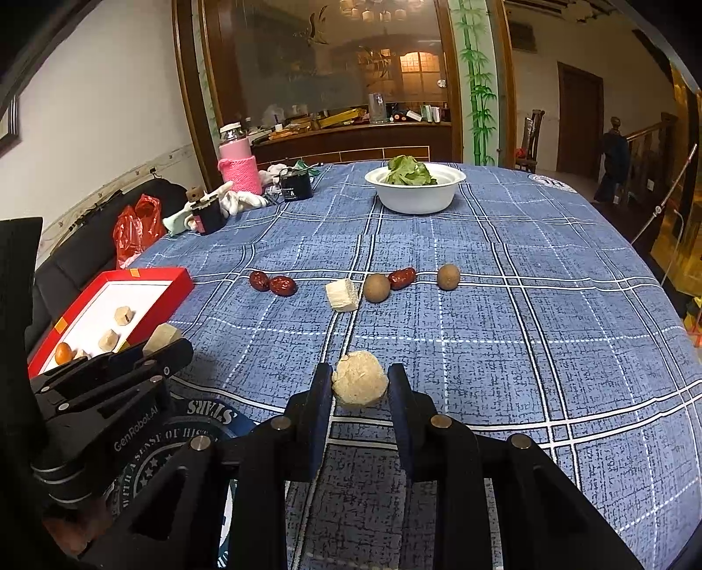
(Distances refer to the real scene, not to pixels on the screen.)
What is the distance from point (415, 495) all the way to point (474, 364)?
3.81 inches

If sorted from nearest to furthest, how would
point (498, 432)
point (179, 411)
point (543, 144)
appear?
point (498, 432), point (179, 411), point (543, 144)

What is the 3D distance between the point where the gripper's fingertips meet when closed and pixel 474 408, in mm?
77

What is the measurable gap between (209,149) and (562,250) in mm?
1866

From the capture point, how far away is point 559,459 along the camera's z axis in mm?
104

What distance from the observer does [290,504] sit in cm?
11.3

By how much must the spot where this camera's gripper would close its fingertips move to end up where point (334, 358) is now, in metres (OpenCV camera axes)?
(-0.018, 0.004, 0.060)

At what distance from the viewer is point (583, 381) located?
0.450 ft

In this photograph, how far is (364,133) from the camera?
40.33 inches

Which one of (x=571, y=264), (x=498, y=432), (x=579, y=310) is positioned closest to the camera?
(x=498, y=432)

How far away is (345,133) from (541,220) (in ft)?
3.315

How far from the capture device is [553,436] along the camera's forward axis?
117 mm

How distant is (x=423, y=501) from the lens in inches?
4.21

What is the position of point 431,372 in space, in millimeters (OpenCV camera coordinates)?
(48, 47, 170)

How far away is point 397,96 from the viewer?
1.008 meters

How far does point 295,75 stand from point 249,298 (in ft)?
4.922

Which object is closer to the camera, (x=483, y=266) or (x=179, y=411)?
(x=179, y=411)

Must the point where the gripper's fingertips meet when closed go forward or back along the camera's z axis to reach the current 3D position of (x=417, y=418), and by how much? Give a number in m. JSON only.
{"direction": "back", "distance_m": 0.050}

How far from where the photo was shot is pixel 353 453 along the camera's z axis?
0.135 metres

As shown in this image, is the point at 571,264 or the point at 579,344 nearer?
the point at 579,344

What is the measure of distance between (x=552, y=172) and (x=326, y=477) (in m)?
4.944

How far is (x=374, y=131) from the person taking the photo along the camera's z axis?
1012 millimetres

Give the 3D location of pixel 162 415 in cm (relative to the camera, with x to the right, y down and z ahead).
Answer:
(-8.3, 4.8, 8.4)

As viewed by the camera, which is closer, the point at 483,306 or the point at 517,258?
the point at 483,306

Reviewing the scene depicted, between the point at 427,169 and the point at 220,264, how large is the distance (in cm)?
32.7

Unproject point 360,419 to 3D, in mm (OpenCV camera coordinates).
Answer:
(1, 70, 151)

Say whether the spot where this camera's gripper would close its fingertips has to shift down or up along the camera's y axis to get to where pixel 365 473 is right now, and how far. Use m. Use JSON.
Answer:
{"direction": "down", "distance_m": 0.056}
